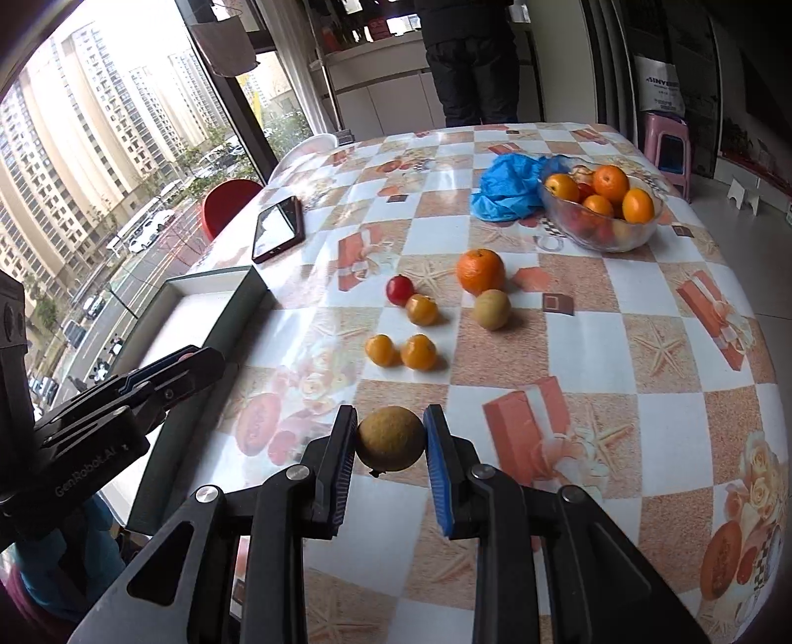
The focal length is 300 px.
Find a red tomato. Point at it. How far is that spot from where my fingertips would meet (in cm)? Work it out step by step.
Where the fingertips would meet: at (391, 422), depth ~ 12.9 cm
Red tomato: at (400, 290), depth ~ 23.1 cm
Forward = object depth - fingertip depth = 23.1 - 12.9 = 10.2 cm
Right of the fingertips ~ 0.8 cm
Down from the fingertips ~ -7.3 cm
Total distance = sqrt(forward**2 + right**2 + down**2) = sqrt(10.2**2 + 0.8**2 + (-7.3)**2) = 12.6 cm
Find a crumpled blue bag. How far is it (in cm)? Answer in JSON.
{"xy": [504, 186], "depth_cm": 26.4}
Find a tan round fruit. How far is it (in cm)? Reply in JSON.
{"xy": [390, 438], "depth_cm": 10.0}
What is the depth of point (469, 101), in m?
0.896
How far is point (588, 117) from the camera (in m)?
0.908
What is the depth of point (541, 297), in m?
0.207
